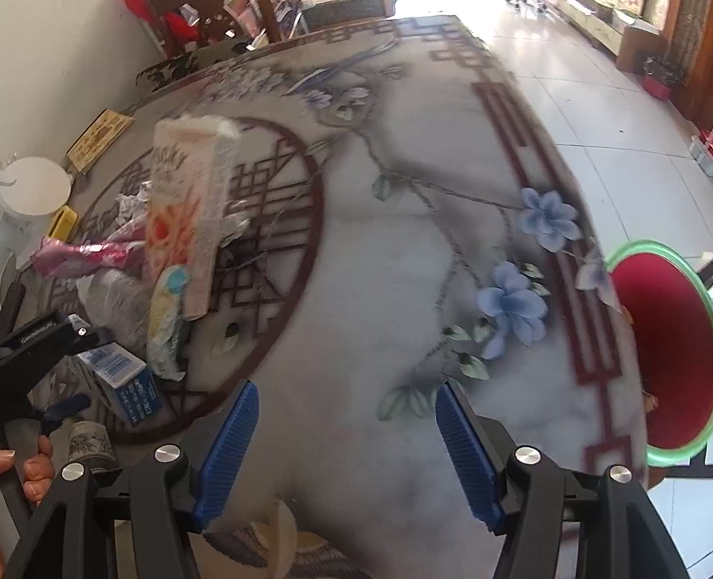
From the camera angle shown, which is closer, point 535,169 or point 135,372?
point 135,372

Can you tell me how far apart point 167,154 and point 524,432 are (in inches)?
12.60

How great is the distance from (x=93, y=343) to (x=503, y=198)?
36.3 centimetres

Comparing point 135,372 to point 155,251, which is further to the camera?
point 155,251

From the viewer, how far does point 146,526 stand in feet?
0.151

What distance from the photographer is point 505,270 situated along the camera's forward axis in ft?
0.805

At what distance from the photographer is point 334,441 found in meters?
0.217

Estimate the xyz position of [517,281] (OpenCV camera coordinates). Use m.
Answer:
(0.121, -0.007, 0.239)

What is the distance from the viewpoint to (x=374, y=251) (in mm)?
274

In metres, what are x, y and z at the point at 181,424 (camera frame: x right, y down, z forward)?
(-0.144, 0.111, 0.242)

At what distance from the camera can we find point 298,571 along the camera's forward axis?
0.178 metres

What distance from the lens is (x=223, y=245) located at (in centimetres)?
29.2

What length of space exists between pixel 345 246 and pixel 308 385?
116 millimetres

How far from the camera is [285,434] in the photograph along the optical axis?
0.225 m

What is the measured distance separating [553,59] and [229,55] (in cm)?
201.3

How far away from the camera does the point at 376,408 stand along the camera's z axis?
0.222 m

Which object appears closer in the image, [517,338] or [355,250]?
[517,338]
